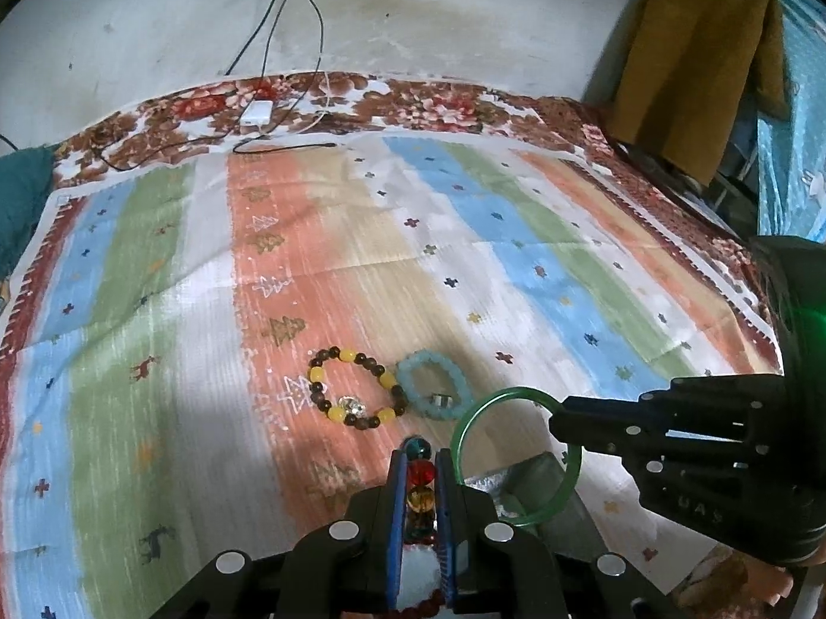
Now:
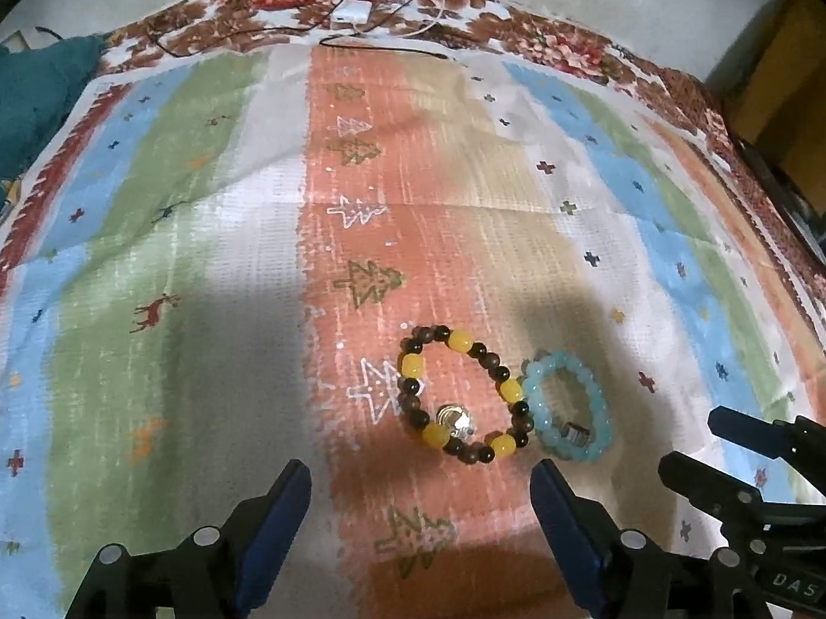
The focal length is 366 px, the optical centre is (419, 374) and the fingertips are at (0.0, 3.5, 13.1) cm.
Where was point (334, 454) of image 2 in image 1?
[272, 434]
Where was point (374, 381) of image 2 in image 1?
[293, 389]
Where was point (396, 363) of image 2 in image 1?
[307, 375]
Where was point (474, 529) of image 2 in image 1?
[372, 470]
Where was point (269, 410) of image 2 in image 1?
[229, 418]
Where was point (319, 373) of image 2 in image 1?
[258, 389]
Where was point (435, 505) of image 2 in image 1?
[343, 458]
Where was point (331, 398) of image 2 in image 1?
[267, 403]
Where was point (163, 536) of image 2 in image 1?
[165, 514]
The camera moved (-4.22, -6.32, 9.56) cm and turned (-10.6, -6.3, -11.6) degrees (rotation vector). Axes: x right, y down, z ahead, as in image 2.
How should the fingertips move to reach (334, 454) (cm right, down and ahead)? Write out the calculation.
Same point in image 1: (272, 434)
Lens distortion: small
With the camera's turn undone = (272, 434) rotated by (10.6, 6.3, 11.6) degrees = (316, 340)
Parallax in y = 340 − 454 = -114 px
Pixels from centre = 340 − 374 = -34 px
Depth = (focal length × move down − pixels from centre × move ahead) / parallax = (366 × (-6.32) − (-34) × 9.56) / (-114) = (-2313.12 − (-325.04)) / (-114) = -1988.08 / (-114) = 17.4 cm
Right of the camera ≈ -4.2 cm
Down from the camera ≈ 3.9 cm
Offset = (right, down, depth) − fingertips = (-4.2, 3.9, 17.4) − (0.0, 3.5, 13.1) = (-4.2, 0.4, 4.3) cm
Is that point where the fingertips would close? no
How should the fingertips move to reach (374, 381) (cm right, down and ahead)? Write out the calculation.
Same point in image 1: (293, 389)
Lens distortion: small
With the camera's turn undone = (293, 389) rotated by (10.6, 6.3, 11.6) degrees = (341, 301)
Parallax in y = 301 − 381 = -80 px
Pixels from centre = 301 − 374 = -73 px
Depth = (focal length × move down − pixels from centre × move ahead) / parallax = (366 × (-6.32) − (-73) × 9.56) / (-80) = (-2313.12 − (-697.88)) / (-80) = -1615.24 / (-80) = 20.2 cm
Right of the camera = (x − centre x) × depth / focal length = (374 − 419) × 20.2 / 366 = -2.5 cm
Down from the camera = (y − centre y) × depth / focal length = (381 − 374) × 20.2 / 366 = 0.4 cm
Offset = (right, down, depth) − fingertips = (-2.5, 0.4, 20.2) − (0.0, 3.5, 13.1) = (-2.5, -3.1, 7.1) cm
Is that point where the fingertips would close? no
